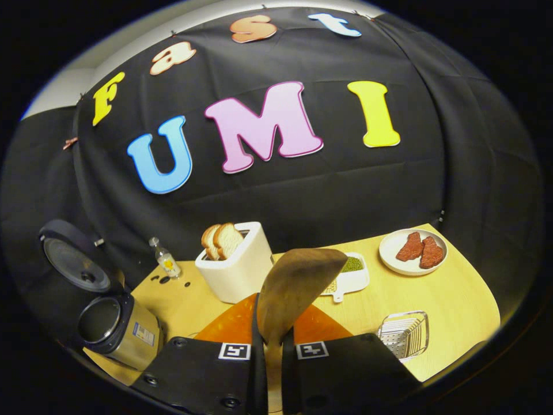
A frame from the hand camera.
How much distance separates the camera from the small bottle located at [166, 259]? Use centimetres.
57.5 centimetres

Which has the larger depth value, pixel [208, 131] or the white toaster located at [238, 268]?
pixel [208, 131]

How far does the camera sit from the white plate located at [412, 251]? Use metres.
0.413 metres

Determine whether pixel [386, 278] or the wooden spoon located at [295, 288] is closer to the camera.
the wooden spoon located at [295, 288]

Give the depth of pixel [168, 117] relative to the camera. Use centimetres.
60.0 centimetres

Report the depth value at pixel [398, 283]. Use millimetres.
346 millimetres

